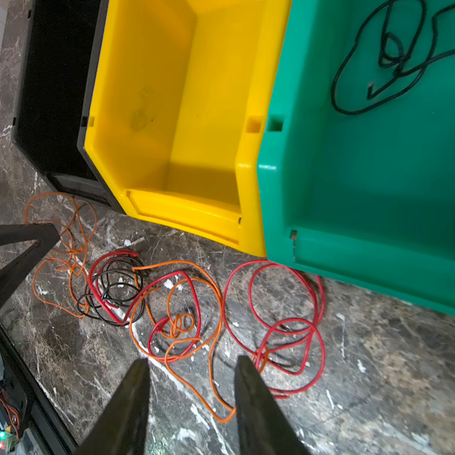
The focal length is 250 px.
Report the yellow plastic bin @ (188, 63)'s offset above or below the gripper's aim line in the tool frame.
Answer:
11 centimeters up
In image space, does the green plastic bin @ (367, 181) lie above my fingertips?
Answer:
yep
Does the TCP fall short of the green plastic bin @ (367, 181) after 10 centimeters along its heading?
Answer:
nope
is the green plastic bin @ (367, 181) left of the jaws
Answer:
nope
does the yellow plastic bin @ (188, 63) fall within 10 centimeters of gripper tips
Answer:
nope
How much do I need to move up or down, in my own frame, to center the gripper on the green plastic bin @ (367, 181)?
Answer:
4 centimeters up
